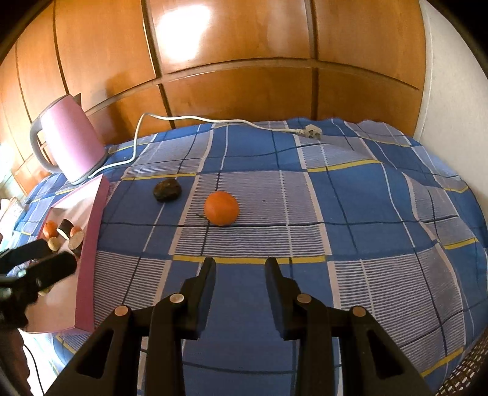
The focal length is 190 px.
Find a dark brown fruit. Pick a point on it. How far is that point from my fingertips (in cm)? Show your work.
Where the fingertips would meet: at (241, 264), depth: about 12.9 cm
Dark brown fruit: at (167, 190), depth: about 25.4 cm
Forward = object depth - fingertip depth = 25.4 - 12.9 = 12.5 cm
Right of the fingertips: about -10.5 cm
Down from the fingertips: about -6.9 cm
Straight-line distance = sqrt(forward^2 + right^2 + down^2) = sqrt(12.5^2 + (-10.5)^2 + (-6.9)^2) = 17.7 cm
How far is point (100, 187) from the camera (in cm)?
26.7
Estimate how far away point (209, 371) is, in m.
0.110
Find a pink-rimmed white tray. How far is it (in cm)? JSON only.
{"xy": [91, 243], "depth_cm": 19.5}
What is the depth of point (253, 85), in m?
0.380
